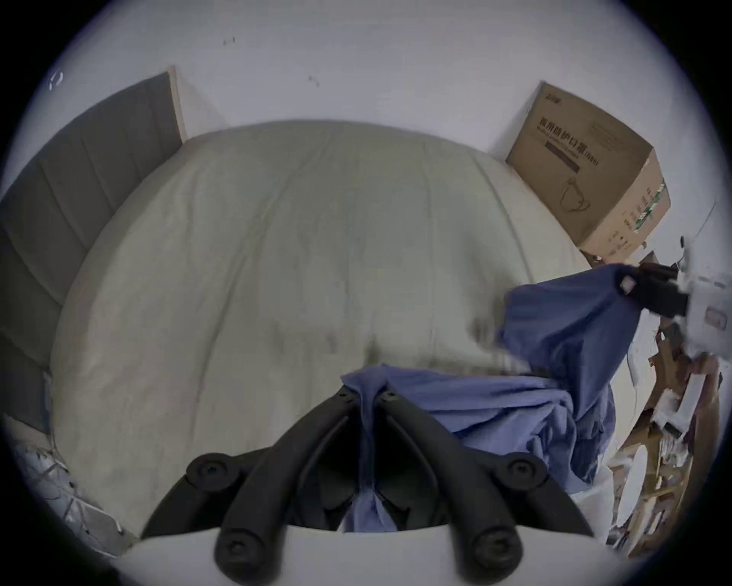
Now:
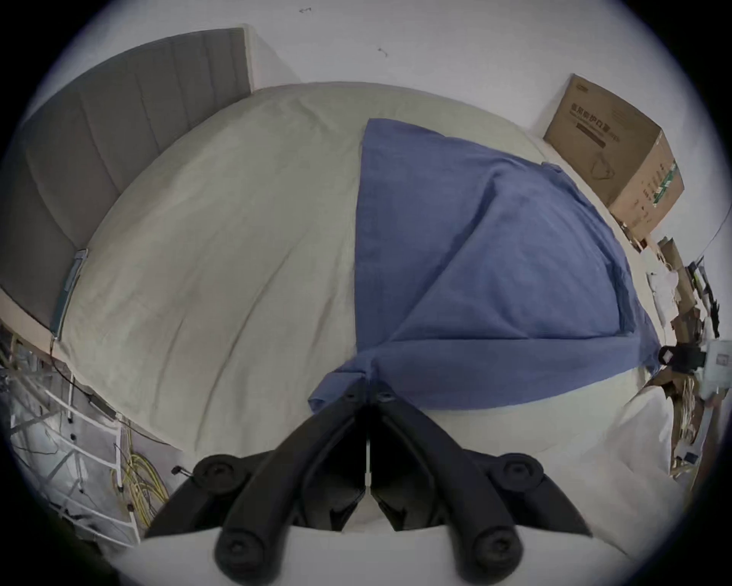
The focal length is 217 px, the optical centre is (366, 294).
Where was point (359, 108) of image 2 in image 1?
[244, 192]
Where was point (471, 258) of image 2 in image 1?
hidden
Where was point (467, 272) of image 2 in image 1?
hidden
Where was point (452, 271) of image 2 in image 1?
hidden
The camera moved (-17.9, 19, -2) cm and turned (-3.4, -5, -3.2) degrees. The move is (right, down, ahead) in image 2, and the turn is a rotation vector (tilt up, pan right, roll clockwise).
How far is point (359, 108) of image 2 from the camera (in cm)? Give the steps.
In image 1: (244, 192)
Lens distortion: too large to triangulate
Estimated depth ≈ 37.5 cm
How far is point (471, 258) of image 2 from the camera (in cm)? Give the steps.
In image 1: hidden, so can't triangulate
Estimated depth ≈ 21.3 cm
